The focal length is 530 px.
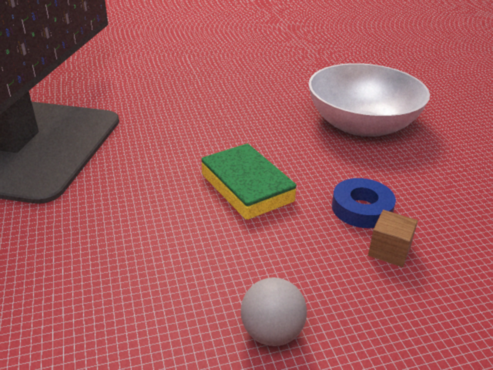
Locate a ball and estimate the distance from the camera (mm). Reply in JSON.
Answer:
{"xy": [273, 311], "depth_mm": 422}

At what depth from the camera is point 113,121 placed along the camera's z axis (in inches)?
29.41

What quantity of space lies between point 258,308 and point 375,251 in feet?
0.56

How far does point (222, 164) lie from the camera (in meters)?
0.64

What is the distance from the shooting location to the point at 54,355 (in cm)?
44.2

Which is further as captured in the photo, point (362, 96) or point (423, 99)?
point (362, 96)

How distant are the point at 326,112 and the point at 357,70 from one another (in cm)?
14.3

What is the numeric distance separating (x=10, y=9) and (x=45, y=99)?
227 millimetres

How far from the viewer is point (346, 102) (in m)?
0.81

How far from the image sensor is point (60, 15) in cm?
71.6

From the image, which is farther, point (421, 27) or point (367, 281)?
point (421, 27)

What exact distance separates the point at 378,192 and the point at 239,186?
0.16 m

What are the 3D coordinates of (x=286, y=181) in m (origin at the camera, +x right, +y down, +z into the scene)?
(0.046, -0.004, 0.610)

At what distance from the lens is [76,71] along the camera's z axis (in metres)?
0.91

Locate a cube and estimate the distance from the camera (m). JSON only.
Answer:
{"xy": [392, 237], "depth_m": 0.521}

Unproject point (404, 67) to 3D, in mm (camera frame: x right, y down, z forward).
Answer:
(285, -212, 949)

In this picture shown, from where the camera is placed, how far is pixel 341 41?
41.29 inches

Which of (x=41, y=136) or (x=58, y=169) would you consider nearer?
(x=58, y=169)

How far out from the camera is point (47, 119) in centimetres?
74.7
